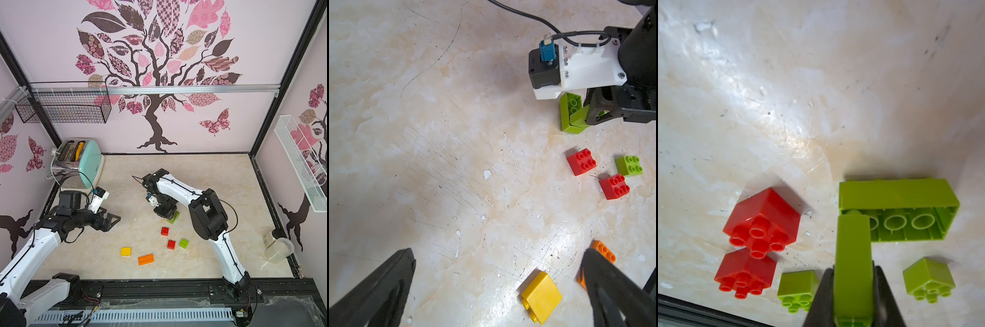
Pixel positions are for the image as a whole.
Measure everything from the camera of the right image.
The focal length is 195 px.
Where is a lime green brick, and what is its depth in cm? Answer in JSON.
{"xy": [853, 241], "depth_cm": 8.5}
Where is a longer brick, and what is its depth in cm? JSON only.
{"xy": [898, 196], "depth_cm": 10.4}
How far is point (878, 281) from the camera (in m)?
0.08
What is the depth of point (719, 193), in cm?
12.3
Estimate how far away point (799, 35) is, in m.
0.07
